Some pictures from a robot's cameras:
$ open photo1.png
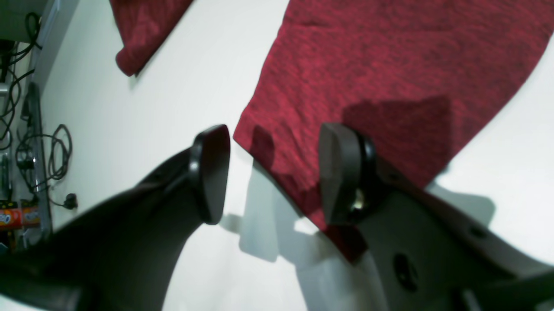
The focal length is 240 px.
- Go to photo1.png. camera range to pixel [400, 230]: 7 centimetres.
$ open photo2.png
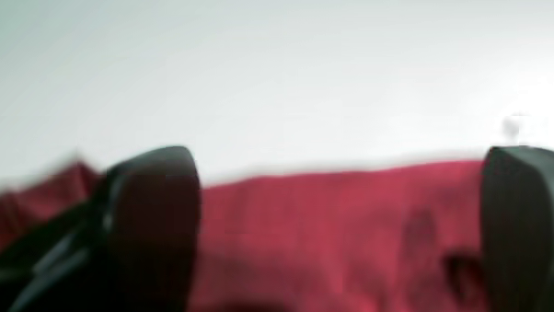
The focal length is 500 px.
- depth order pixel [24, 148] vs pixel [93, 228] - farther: Pixel [24, 148].
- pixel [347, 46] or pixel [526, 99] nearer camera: Pixel [526, 99].
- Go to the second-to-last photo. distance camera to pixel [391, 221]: 7 centimetres.
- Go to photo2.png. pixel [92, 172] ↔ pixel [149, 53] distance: 7 centimetres.
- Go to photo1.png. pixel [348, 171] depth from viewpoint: 8 centimetres.
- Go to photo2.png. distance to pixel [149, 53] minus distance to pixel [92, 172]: 4 centimetres.
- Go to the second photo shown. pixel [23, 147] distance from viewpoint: 21 centimetres.
